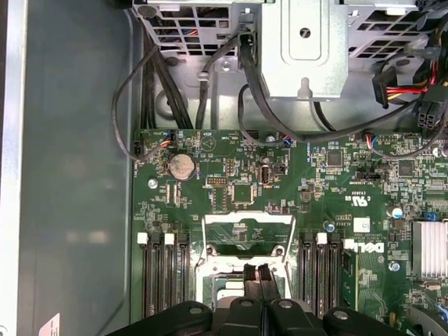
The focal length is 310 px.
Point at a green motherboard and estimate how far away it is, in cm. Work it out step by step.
Position in the image: (333, 207)
Edge pixels: (132, 224), (414, 233)
Size in pixels = sqrt((414 - 132)^2 + (233 - 224)^2) = 282 px
Real size ≈ 23.0 cm
Distance = focal length * real size / size in pixels = 310 * 23.0 / 282 = 25.3 cm
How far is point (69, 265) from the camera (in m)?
0.16
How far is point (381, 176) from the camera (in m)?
0.25
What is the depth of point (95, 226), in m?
0.19
